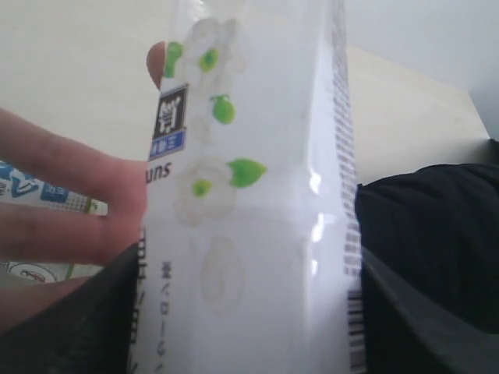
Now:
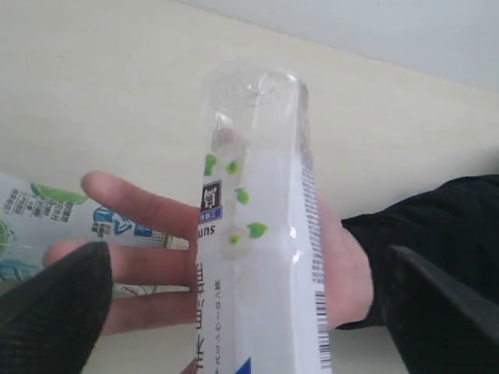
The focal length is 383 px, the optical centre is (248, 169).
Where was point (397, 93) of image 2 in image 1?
[370, 78]
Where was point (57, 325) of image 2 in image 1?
on the gripper
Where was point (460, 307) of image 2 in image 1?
on the gripper
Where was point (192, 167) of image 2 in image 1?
[139, 131]
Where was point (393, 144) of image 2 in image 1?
[365, 130]
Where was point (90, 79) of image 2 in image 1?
[12, 13]
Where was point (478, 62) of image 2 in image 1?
[450, 55]
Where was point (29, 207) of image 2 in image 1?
out of view
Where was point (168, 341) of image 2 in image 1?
hidden
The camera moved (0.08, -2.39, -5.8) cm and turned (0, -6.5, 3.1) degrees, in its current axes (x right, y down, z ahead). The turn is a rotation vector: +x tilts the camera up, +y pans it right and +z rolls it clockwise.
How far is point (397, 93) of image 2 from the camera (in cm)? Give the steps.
Match in image 1: (370, 78)
Lens distortion: small
With the camera's turn undone = (370, 78) rotated by (0, 6.5, -3.1) degrees = (414, 66)
Parallax in y = 66 - 93 = -27 px
Pixels from centre = 66 - 169 = -103 px
Depth = (focal length * move down - pixels from centre * move ahead) / parallax = (383 * (-2.39) - (-103) * (-5.8)) / (-27) = (-915.37 - 597.4) / (-27) = -1512.77 / (-27) = 56.0 cm
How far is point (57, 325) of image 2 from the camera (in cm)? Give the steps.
Match in image 1: it moves with the camera, so can't triangulate
Depth by eye ~ 8.8 cm
